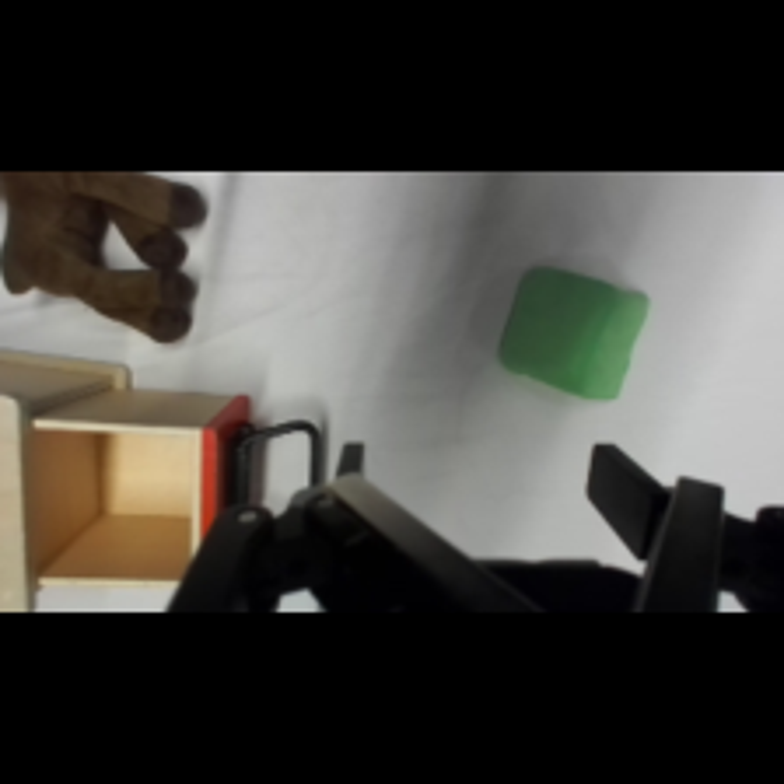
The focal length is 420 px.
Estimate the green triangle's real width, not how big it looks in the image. The green triangle has a width of 9.6 centimeters.
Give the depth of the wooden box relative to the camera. The wooden box is at a depth of 35.4 centimeters.
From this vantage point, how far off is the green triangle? In camera coordinates, the green triangle has a depth of 29.5 centimeters.
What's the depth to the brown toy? The brown toy appears at a camera distance of 28.3 centimeters.
